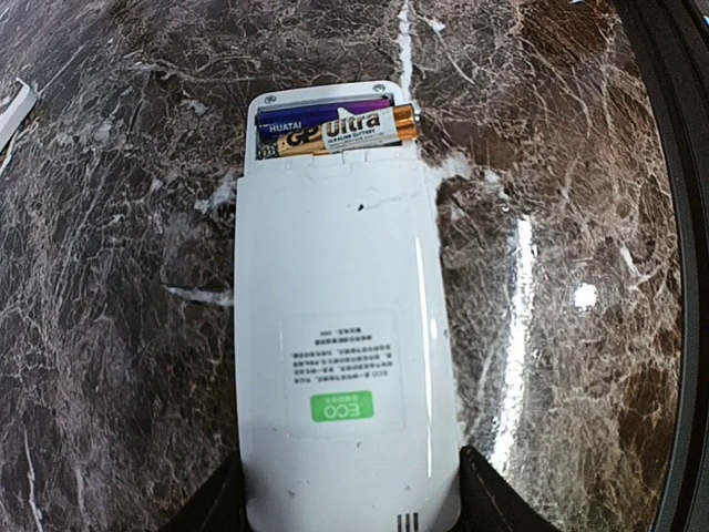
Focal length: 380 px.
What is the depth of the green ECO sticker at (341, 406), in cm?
8.7
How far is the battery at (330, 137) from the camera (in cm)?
11.2
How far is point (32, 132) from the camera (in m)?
0.154
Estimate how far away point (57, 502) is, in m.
0.100
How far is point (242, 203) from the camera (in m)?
0.103
